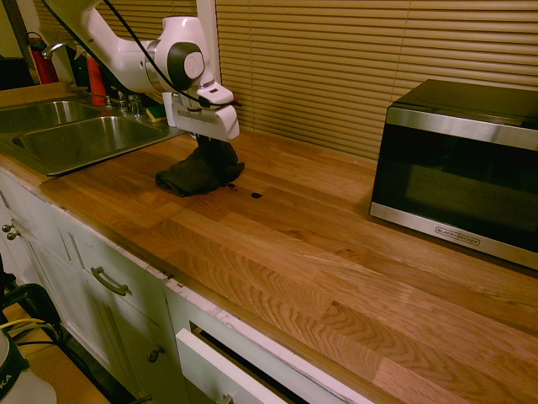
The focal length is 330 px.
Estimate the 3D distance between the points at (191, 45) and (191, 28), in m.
0.05
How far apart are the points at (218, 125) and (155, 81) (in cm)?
16.4
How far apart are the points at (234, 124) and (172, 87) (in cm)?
15.4
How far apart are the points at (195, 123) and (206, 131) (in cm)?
3.8
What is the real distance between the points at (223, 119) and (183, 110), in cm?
14.4
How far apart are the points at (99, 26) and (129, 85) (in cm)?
10.7
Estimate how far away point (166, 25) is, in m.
0.63
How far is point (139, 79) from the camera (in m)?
0.62
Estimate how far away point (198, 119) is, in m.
0.77
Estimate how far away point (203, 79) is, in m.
0.70
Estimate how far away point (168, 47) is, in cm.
58.7
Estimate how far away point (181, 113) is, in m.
0.81
